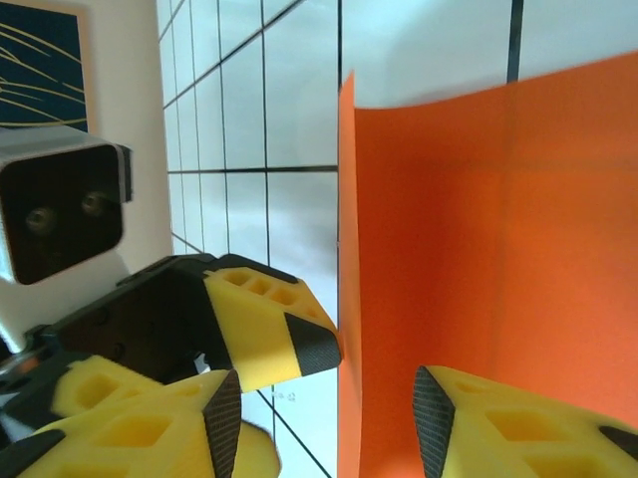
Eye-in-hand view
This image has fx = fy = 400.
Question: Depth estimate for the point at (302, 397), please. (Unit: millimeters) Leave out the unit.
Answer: 283

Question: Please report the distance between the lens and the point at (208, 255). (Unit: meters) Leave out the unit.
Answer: 0.181

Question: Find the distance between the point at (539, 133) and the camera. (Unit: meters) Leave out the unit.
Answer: 0.119

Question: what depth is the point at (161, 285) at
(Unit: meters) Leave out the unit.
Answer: 0.169

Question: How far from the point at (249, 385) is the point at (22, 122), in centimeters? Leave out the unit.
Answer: 62.7

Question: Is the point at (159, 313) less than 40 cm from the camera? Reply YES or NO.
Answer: YES

